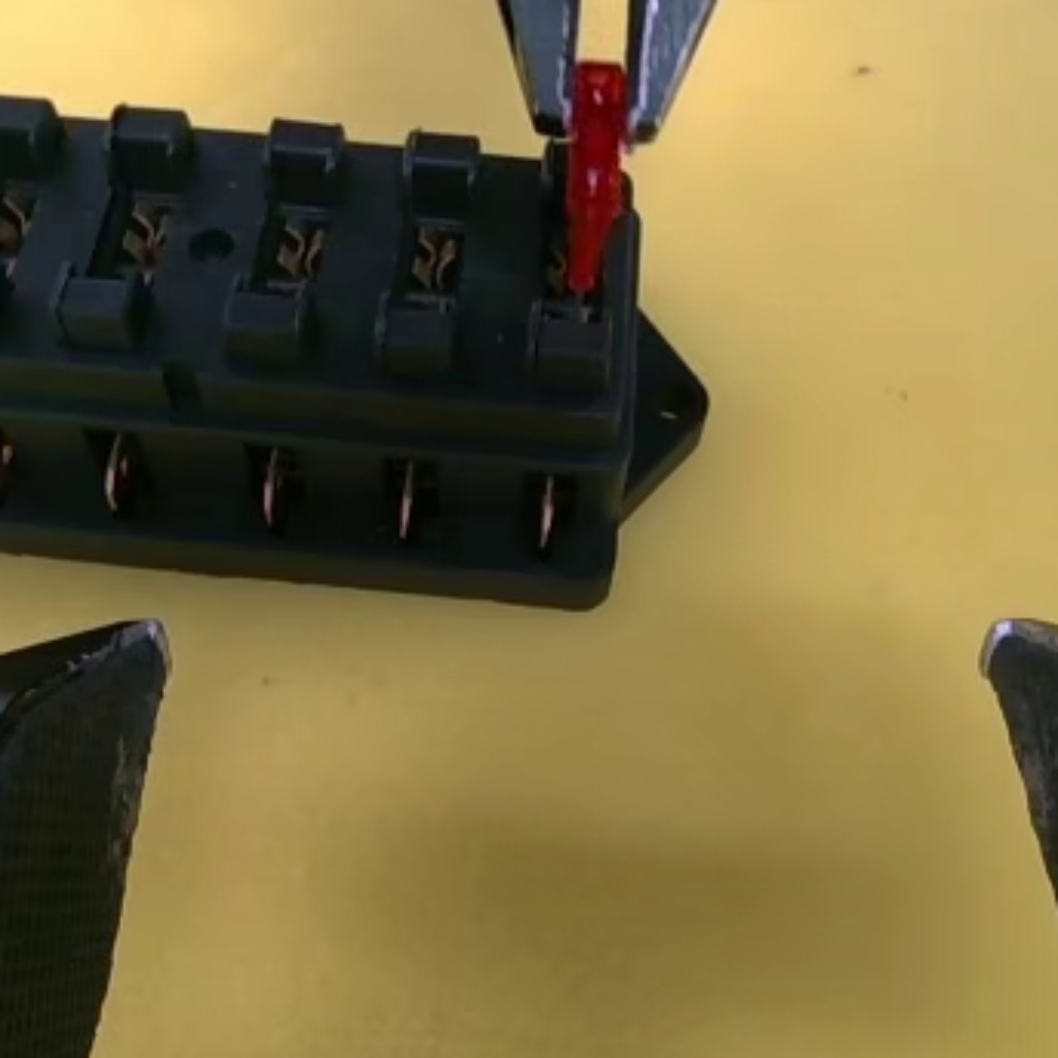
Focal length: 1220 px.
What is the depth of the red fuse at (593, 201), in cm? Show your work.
Real size ≈ 2.3 cm
Edges: (588, 291), (601, 64)
Size in pixels = √((601 − 588)² + (291 − 64)²) = 227 px
Distance = focal length × real size ÷ size in pixels = 1220 × 2.3 ÷ 227 = 12.4 cm
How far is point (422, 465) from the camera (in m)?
0.137
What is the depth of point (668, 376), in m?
0.153
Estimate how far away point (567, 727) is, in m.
0.143
